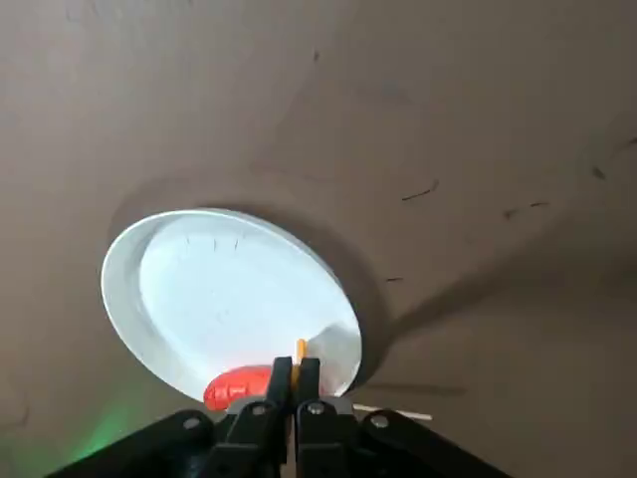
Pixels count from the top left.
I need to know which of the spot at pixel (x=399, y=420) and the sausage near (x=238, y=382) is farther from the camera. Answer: The more distant is the sausage near (x=238, y=382).
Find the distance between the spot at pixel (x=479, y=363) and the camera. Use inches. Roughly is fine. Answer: It's 10 inches away.
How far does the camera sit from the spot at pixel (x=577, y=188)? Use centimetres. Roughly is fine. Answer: 18 centimetres, roughly.
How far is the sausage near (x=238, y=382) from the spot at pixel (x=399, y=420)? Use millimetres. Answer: Roughly 208 millimetres.
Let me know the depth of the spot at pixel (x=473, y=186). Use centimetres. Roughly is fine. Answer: It's about 19 centimetres away.
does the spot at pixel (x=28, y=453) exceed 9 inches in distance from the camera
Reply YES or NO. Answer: YES
